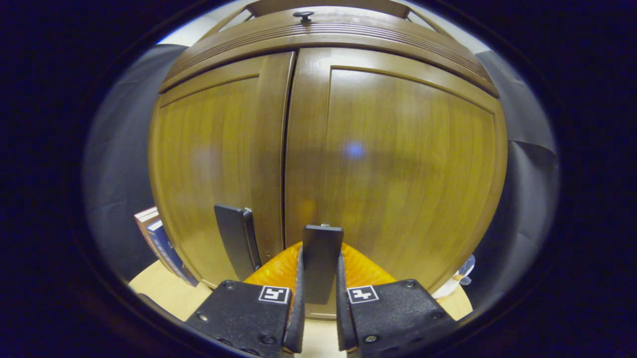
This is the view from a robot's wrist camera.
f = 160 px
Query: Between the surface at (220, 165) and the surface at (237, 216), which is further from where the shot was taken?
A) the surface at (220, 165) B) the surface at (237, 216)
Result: A
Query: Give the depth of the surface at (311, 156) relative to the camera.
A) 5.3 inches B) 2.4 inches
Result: A
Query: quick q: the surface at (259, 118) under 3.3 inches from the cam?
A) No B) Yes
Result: A
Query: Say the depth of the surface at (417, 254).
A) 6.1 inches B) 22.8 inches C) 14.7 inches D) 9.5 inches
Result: A
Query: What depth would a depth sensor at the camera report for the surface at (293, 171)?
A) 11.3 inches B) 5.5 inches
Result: B
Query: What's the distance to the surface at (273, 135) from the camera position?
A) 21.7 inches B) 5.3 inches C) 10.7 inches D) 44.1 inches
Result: B
